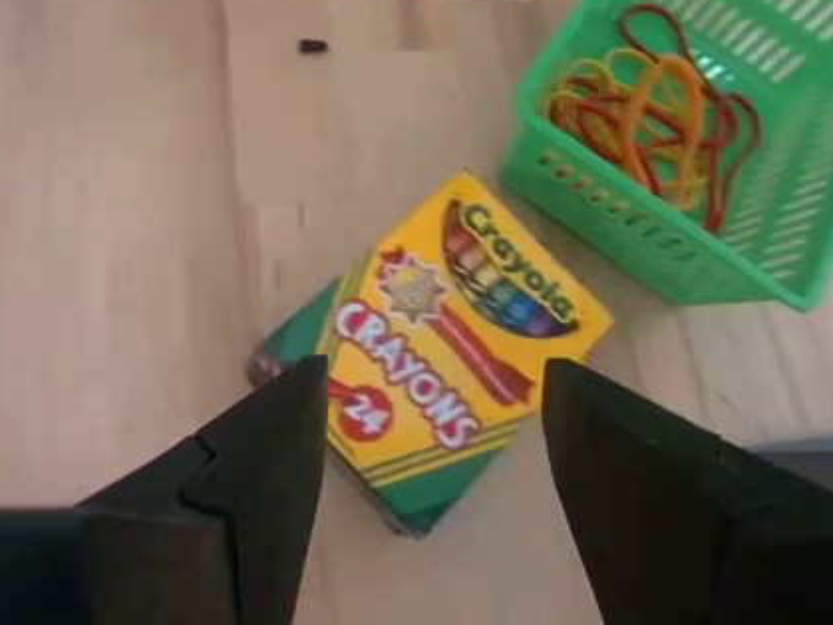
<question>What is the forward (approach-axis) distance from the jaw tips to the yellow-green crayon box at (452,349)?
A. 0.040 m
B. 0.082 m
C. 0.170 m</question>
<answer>B.</answer>
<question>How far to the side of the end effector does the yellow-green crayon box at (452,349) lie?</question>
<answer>Right: 0.009 m</answer>
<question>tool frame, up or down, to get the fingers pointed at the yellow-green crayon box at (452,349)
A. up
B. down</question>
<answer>B.</answer>
